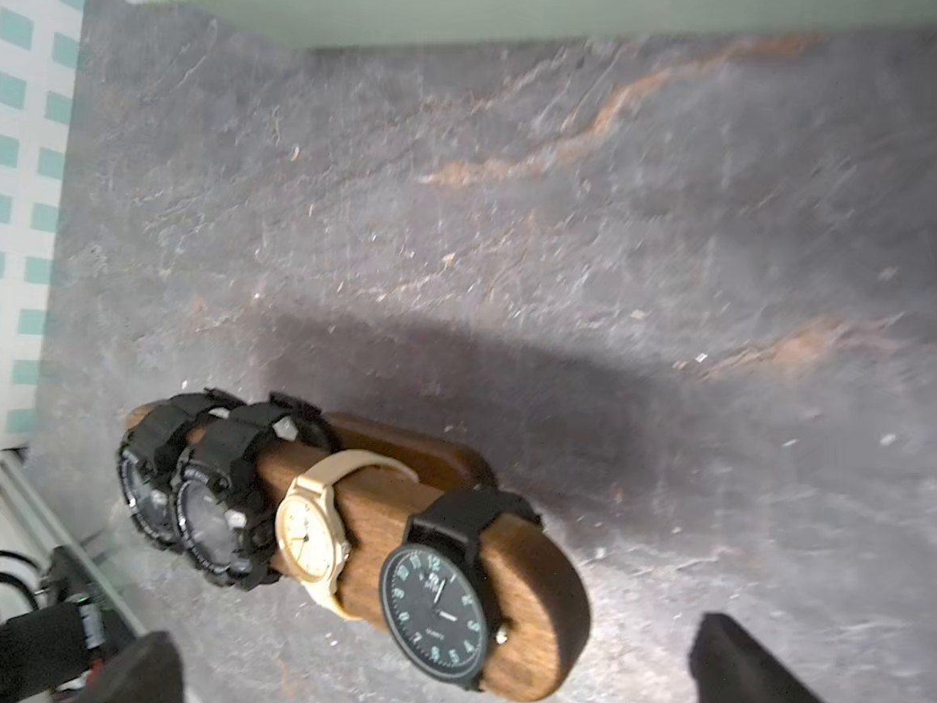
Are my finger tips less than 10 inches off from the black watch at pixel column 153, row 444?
yes
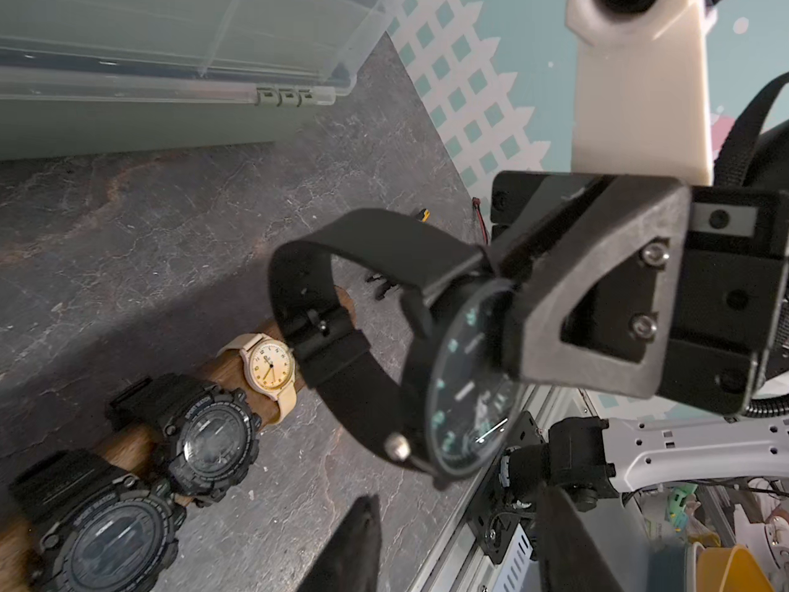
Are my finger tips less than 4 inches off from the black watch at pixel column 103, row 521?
no
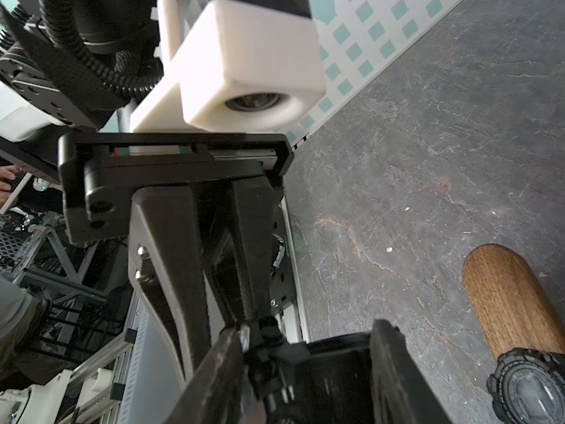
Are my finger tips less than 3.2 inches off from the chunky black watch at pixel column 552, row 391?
no
